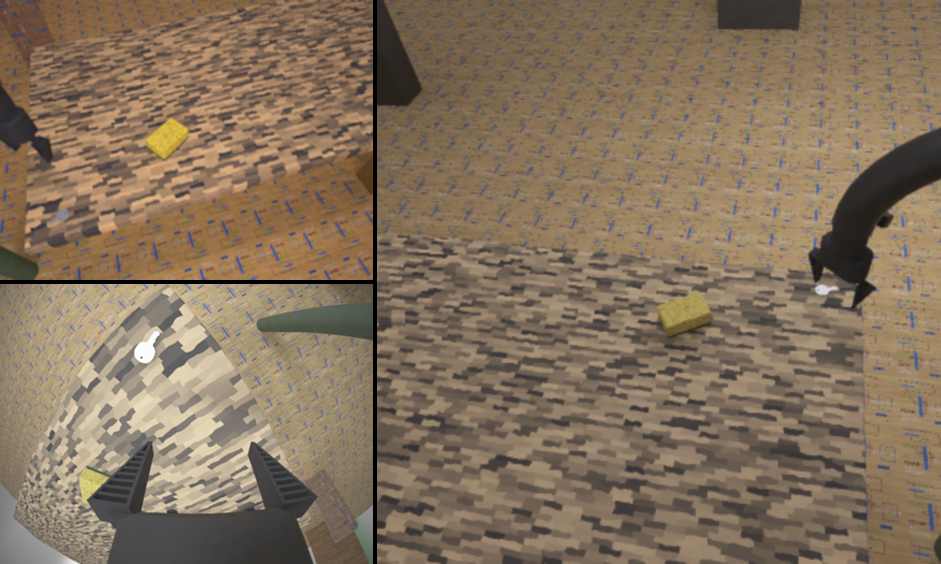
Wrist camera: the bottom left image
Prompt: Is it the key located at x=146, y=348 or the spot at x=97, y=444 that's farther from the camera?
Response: spot at x=97, y=444

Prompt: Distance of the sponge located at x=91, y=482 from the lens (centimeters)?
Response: 27.7

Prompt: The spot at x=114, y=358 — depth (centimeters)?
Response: 20.7

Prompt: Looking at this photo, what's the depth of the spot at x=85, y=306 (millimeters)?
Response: 810

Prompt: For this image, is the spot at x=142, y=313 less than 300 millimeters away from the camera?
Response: Yes

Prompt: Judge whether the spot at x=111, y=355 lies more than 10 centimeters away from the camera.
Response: Yes

